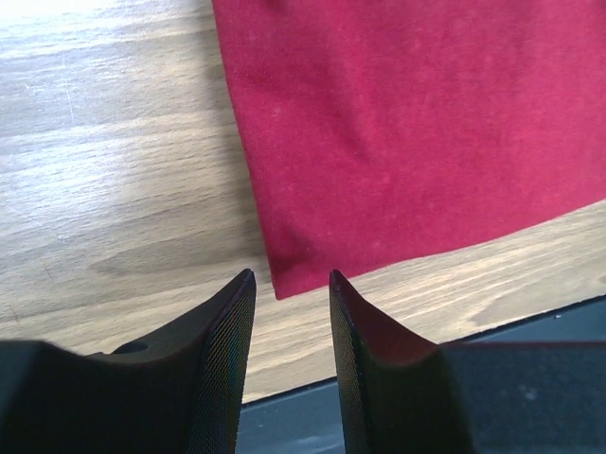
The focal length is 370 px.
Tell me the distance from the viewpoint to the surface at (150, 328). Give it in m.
0.175 m
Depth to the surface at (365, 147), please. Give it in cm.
16.0 cm
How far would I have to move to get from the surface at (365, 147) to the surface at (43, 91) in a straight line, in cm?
11.9 cm
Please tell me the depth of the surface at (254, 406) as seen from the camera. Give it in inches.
8.8 in
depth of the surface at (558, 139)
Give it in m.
0.186 m
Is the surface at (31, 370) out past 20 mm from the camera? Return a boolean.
True
